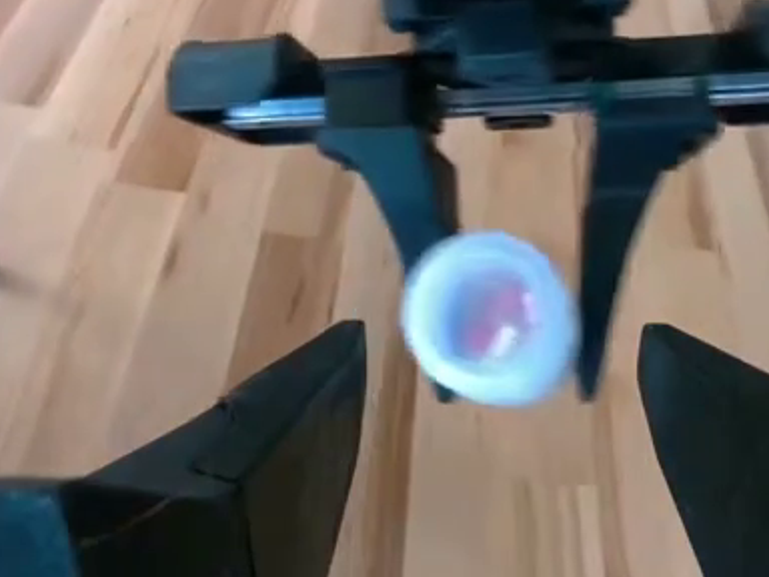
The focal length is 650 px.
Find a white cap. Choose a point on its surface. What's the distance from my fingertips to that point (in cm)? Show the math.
Where the fingertips would meet: at (516, 355), depth ≈ 11.0 cm
White cap: at (485, 315), depth ≈ 13.3 cm
Forward = object depth − fingertip depth = 13.3 − 11.0 = 2.3 cm
Right of the fingertips ≈ -0.4 cm
Down from the fingertips ≈ -0.4 cm
Total distance = √(forward² + right² + down²) = √(2.3² + (-0.4)² + (-0.4)²) = 2.4 cm
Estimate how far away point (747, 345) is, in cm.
36.3
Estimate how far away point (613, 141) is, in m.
0.17
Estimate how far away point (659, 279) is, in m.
0.38
